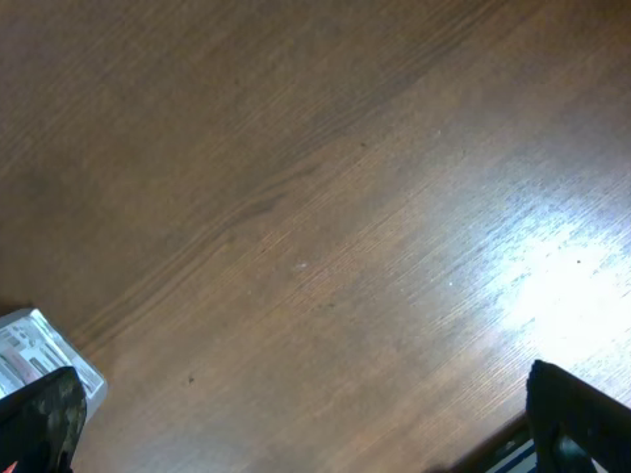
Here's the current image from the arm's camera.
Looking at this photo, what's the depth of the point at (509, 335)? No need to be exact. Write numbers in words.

four hundred nine millimetres

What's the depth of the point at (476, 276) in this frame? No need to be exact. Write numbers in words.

three hundred ninety-nine millimetres

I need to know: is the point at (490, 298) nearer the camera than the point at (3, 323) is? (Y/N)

N

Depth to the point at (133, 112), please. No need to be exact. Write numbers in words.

three hundred fifty-nine millimetres

